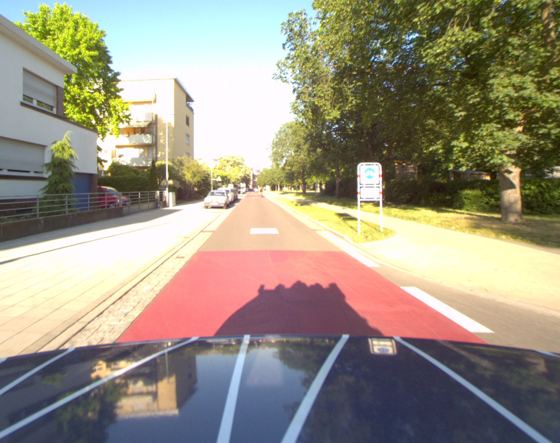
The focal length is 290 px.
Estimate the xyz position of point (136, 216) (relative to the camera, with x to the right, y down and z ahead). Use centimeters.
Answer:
(-788, -25, 1507)

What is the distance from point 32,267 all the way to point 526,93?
12.3 meters

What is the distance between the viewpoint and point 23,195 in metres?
10.9

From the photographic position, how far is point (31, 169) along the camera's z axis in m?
11.4

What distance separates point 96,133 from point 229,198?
11.2 metres

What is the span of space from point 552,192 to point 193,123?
1654 inches

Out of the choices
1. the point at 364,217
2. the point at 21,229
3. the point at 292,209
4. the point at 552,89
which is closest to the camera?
the point at 21,229

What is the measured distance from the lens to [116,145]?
110 feet

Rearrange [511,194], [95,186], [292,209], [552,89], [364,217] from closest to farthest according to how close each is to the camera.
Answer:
1. [552,89]
2. [511,194]
3. [364,217]
4. [95,186]
5. [292,209]

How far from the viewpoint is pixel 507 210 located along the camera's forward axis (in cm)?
1072

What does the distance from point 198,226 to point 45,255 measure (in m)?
6.66

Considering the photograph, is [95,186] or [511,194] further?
[95,186]

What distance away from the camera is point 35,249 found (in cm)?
700

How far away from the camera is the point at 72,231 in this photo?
31.5 ft

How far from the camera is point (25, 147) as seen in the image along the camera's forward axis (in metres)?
10.9

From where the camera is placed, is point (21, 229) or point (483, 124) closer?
point (21, 229)

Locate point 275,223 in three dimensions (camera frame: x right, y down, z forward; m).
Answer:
(-0.34, 0.07, 13.75)

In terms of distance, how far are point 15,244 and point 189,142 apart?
37492 mm

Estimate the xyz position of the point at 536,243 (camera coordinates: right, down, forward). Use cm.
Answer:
(636, 48, 827)

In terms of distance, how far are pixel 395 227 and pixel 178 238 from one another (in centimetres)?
796

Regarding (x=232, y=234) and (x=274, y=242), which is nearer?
(x=274, y=242)

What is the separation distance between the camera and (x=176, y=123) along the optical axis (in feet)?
114

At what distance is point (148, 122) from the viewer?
32.9 metres
